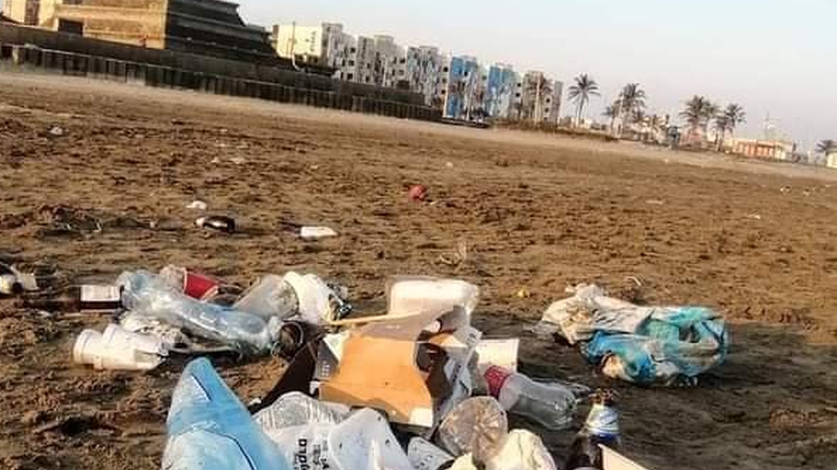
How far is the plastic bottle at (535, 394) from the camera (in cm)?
356.2
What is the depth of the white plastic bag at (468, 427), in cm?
304.1
